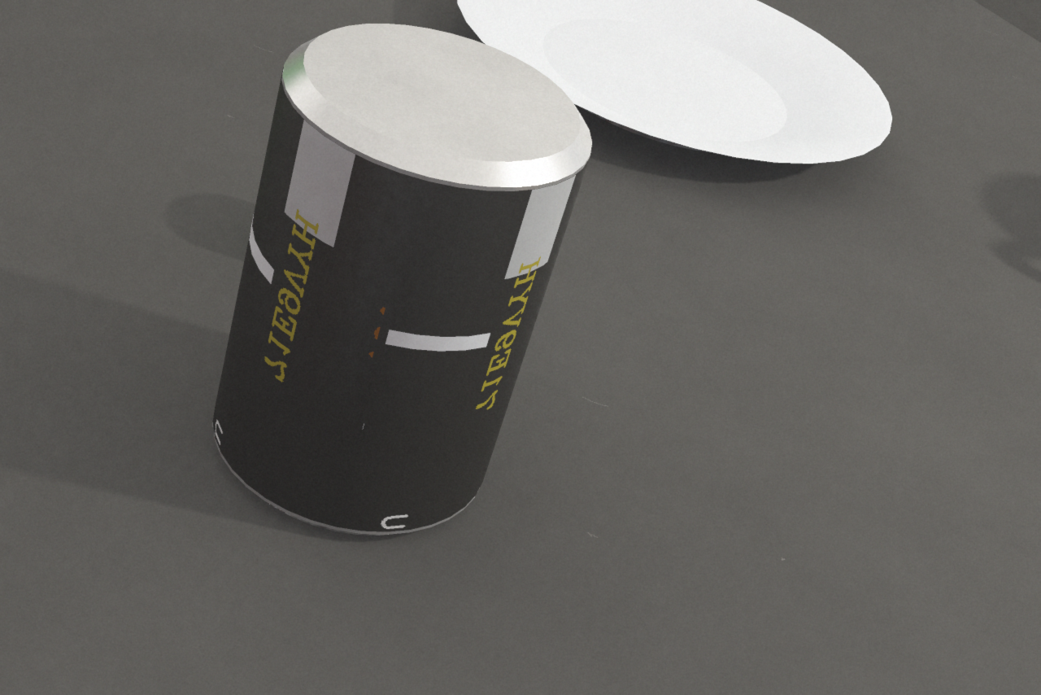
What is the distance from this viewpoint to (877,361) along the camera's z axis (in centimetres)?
54.0

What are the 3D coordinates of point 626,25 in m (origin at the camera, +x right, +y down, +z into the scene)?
(0.049, -0.149, 0.725)

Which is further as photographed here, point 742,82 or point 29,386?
point 742,82

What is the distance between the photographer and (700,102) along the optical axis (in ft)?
2.211

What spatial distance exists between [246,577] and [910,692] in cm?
17.2

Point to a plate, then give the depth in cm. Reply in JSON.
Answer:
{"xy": [697, 73], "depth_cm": 70.0}

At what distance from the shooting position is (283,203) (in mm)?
356

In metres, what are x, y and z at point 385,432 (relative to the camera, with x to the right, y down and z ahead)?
(-0.032, 0.020, 0.373)

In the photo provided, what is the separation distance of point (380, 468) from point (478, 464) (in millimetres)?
32

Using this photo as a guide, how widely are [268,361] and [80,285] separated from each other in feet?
0.345

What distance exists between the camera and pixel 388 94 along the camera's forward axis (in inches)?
13.89

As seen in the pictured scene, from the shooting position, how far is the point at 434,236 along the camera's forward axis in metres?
0.343

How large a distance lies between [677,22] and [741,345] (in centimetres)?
26.3

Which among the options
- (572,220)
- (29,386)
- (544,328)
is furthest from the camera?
(572,220)

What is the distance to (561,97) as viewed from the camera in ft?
1.237

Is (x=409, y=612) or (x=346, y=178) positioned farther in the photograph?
(x=409, y=612)

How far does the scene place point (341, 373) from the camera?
1.196 ft

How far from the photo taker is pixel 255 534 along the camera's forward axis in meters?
0.387
